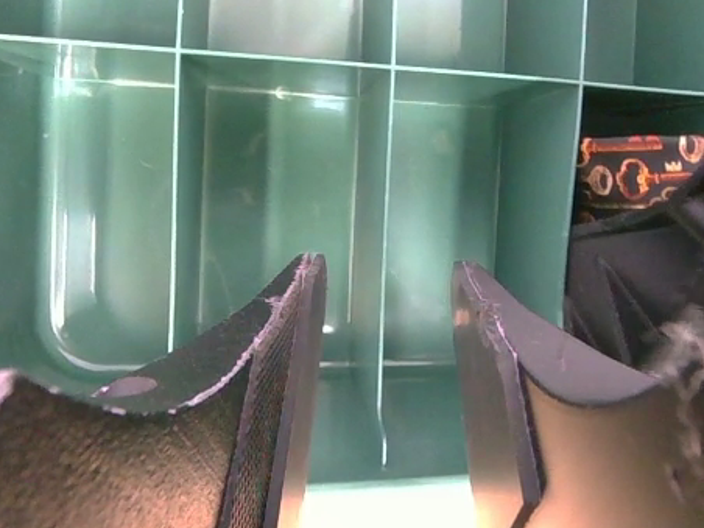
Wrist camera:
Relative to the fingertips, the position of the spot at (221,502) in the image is lower.
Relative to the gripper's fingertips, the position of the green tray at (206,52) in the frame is higher.
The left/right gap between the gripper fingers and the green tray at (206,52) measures 2.0 inches left.
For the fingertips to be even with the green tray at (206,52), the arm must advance 2.3 inches.
